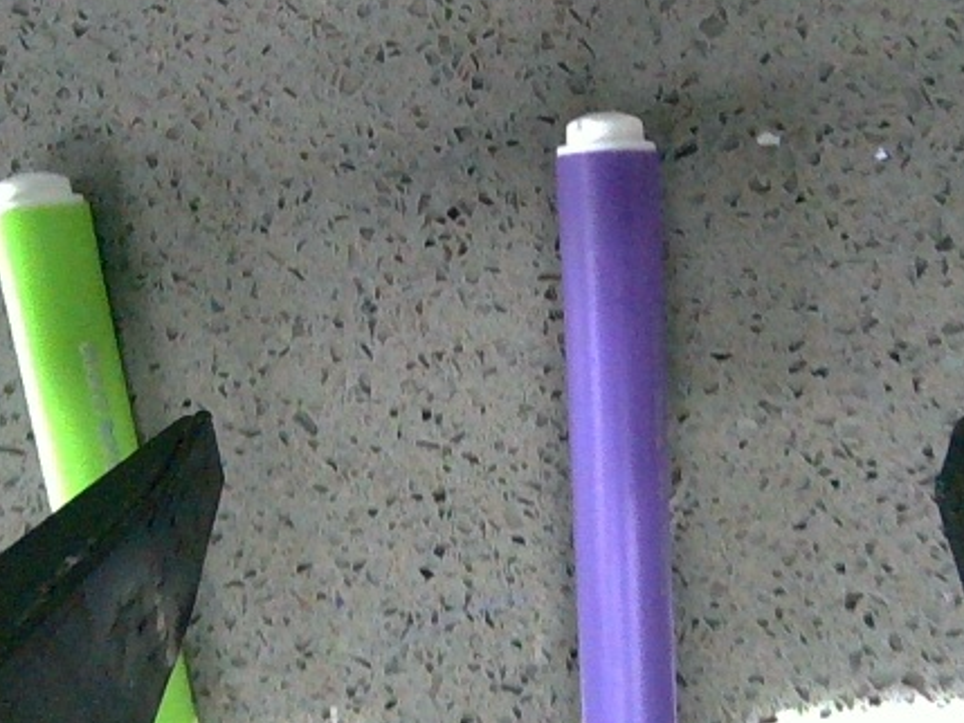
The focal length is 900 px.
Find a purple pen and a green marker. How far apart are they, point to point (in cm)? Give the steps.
Purple pen: pixel (610, 196), depth: about 13.2 cm
Green marker: pixel (41, 223), depth: about 14.2 cm
Difference across the image: about 8.9 cm
Depth difference = 14.2 - 13.2 = 1.0 cm
Total distance = sqrt(difference across the image^2 + depth difference^2) = sqrt(8.9^2 + 1.0^2) = 9.0 cm
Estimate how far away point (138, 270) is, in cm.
15.1
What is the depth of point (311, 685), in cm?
15.1
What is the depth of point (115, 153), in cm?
15.0
